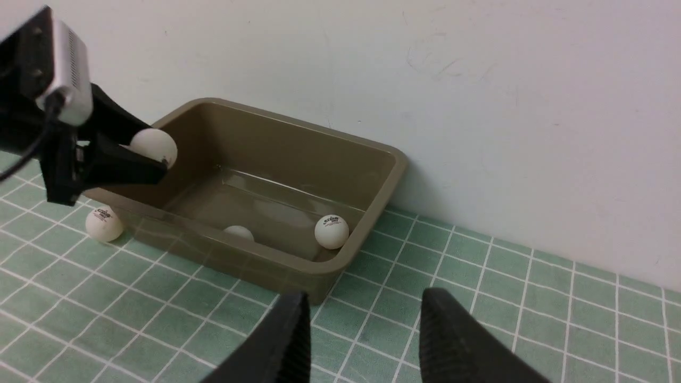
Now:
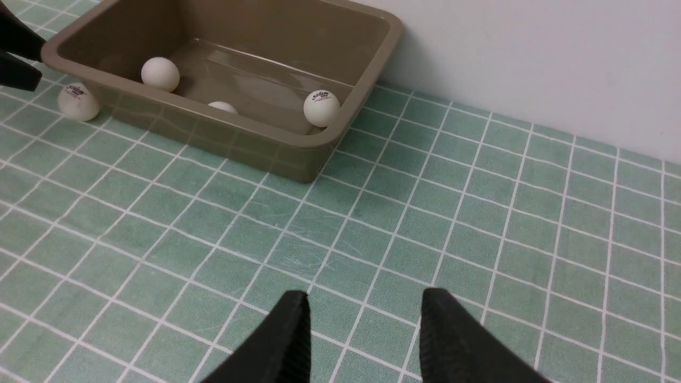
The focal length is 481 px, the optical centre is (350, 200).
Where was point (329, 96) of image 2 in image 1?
[339, 220]
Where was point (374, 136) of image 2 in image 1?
[381, 259]
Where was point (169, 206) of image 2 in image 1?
[181, 328]
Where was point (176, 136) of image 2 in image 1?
[192, 257]
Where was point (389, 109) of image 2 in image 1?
[395, 232]
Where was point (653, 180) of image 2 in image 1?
[654, 307]
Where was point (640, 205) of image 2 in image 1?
[644, 333]
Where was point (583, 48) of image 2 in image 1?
[574, 182]
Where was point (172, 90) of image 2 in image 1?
[193, 216]
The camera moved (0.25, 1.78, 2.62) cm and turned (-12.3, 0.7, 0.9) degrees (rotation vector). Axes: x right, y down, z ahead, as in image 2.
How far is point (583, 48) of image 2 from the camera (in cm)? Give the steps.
Match in image 1: (574, 182)
Lens distortion: small
Without the rotation = (574, 182) rotated by (12.3, -0.7, -0.9) degrees = (573, 73)
Disparity in y = 73 - 48 = 25 px
Pixels from centre = 73 - 200 = -127 px
Depth = (focal length · move down - pixels from centre · move ahead) / disparity = (481 · 1.78 - (-127) · 2.62) / 25 = (856.18 - (-332.74)) / 25 = 1188.92 / 25 = 47.6 cm
